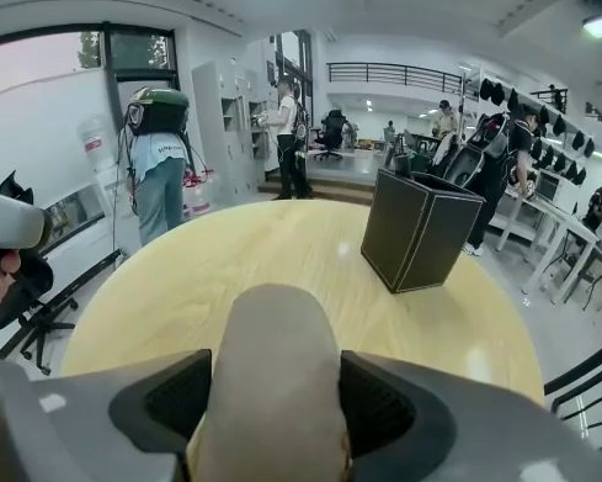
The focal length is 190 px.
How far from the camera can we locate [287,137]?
2.103m

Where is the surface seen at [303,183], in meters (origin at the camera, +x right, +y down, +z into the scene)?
(0.044, -0.810, 2.585)

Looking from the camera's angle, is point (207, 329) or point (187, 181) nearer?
point (207, 329)

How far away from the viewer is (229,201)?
8.052ft

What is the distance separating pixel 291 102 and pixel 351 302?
2.407 m

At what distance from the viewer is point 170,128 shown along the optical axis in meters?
0.889

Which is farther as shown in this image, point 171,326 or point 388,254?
point 388,254

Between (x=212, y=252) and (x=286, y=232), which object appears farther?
(x=286, y=232)

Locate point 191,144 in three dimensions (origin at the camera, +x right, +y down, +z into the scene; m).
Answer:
(-1.477, -1.390, 2.208)

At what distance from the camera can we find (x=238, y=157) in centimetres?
233.3

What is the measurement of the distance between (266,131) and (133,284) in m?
3.042

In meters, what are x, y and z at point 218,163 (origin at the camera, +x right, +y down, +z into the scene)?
(-1.049, -1.043, 2.221)

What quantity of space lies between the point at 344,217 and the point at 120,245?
2.129 m

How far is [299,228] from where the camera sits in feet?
1.073

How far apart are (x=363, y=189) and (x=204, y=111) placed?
242.1 centimetres

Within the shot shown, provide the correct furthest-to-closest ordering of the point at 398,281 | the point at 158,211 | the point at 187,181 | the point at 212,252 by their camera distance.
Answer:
1. the point at 187,181
2. the point at 158,211
3. the point at 212,252
4. the point at 398,281

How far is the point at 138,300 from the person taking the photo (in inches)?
6.52

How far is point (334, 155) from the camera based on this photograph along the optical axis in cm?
432.8

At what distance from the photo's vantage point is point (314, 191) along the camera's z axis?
2.691 m

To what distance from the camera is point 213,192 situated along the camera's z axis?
7.455ft

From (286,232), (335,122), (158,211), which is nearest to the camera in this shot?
(286,232)

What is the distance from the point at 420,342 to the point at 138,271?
1.180 feet

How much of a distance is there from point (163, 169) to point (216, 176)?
146.1cm
